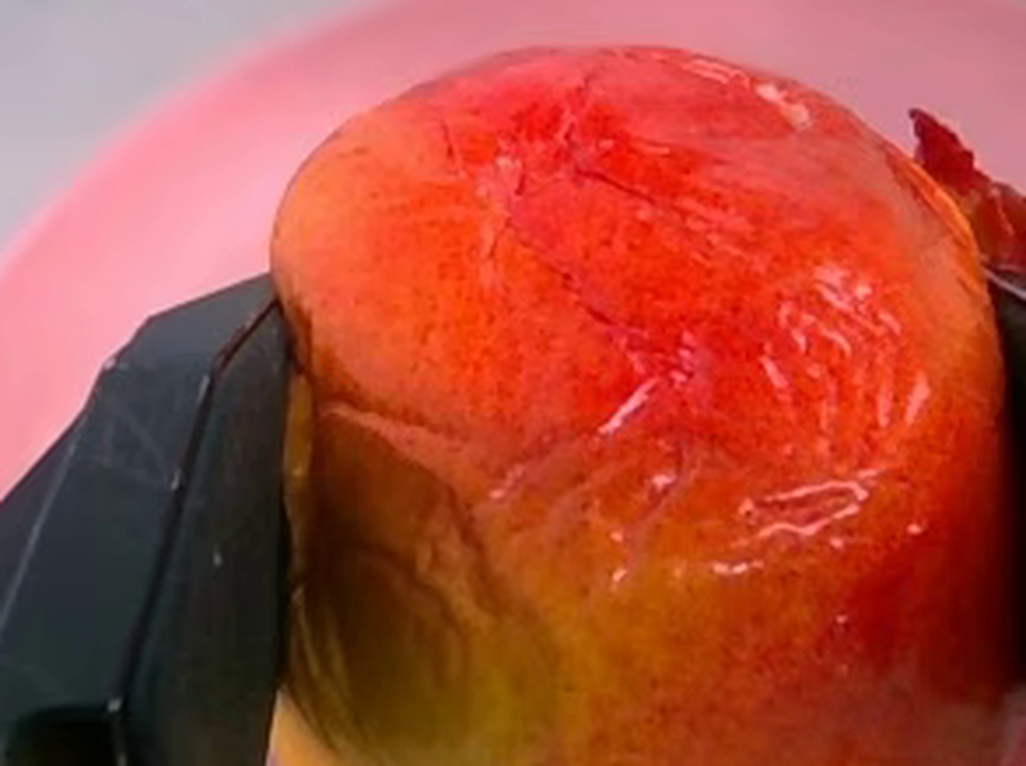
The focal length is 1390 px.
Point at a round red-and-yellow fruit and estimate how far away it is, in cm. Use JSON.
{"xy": [646, 491], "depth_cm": 7.9}
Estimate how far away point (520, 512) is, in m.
0.080
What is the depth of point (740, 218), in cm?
8.8
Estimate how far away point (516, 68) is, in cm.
10.2
